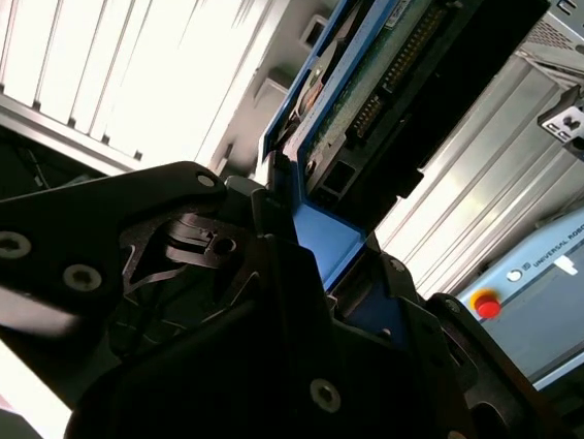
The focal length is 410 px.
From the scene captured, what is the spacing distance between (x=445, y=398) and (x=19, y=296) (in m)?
0.078

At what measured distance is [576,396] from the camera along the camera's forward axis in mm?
1931

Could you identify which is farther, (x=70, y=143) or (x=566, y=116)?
(x=70, y=143)

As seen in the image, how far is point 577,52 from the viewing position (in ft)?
0.922

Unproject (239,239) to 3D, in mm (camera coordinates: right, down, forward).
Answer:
(-15, 5, 113)

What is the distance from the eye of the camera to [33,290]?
0.201 feet

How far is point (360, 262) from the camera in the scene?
136 mm

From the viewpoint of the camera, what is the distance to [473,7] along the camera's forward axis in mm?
108

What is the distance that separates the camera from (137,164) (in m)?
0.476

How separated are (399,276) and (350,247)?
0.70 inches

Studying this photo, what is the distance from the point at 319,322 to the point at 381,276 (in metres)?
0.047

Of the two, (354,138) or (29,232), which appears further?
(354,138)

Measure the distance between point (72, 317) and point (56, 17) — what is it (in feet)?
1.474

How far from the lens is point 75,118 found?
0.449 m

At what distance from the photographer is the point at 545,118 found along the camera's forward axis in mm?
325

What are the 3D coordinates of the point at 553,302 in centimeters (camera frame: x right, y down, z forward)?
(34.3, 10.8, 53.9)

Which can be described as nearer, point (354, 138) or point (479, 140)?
point (354, 138)
